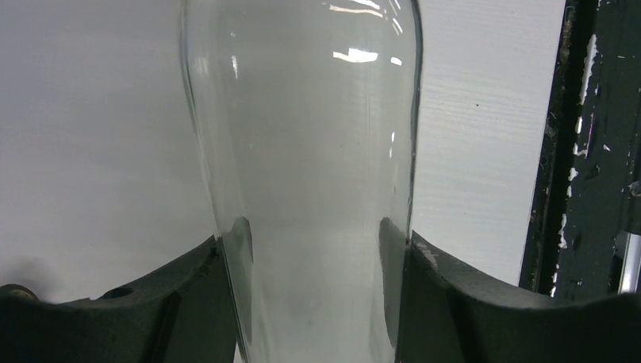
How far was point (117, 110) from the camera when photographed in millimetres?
236

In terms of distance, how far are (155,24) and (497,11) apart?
233mm

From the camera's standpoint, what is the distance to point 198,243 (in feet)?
0.79

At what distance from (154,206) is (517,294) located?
23.1cm

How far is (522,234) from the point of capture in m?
0.24

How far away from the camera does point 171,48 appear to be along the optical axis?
0.23 meters

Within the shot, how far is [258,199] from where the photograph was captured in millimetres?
224

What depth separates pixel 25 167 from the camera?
0.24 meters

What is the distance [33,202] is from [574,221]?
0.38m

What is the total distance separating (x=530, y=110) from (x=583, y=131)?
0.131 ft

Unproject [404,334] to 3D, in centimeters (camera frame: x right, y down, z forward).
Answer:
(2.6, 4.7, 10.6)

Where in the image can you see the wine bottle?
(305, 149)

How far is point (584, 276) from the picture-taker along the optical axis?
0.24m

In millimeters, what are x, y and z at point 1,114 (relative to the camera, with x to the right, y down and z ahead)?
(-220, -46, 236)

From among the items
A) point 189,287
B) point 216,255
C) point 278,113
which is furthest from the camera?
point 278,113

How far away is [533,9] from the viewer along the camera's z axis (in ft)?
0.76

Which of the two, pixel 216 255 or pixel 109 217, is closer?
pixel 216 255

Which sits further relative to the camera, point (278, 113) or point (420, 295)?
point (278, 113)
